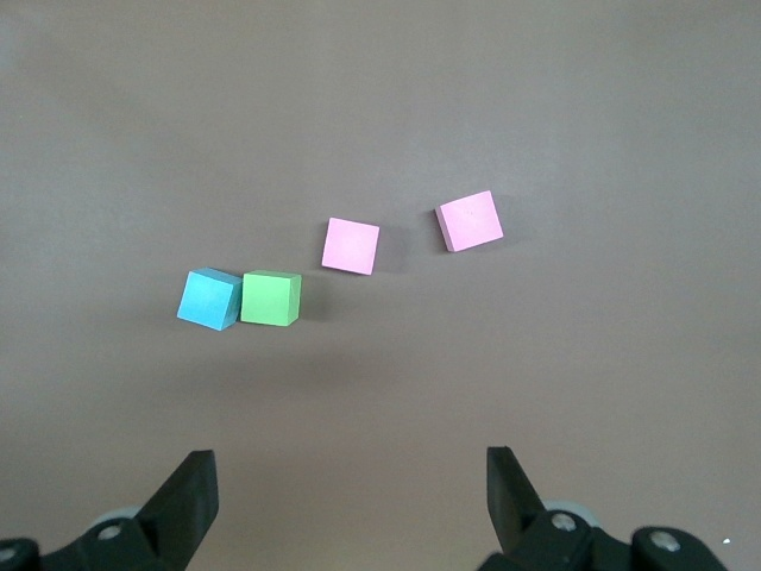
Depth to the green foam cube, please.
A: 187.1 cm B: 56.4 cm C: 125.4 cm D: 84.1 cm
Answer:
B
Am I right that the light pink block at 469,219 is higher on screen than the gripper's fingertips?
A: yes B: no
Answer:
A
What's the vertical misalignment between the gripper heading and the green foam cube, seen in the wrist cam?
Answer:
0.8 cm up
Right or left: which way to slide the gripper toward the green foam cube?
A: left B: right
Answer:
A
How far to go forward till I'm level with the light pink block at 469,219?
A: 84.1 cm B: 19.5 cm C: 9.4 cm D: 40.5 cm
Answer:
D
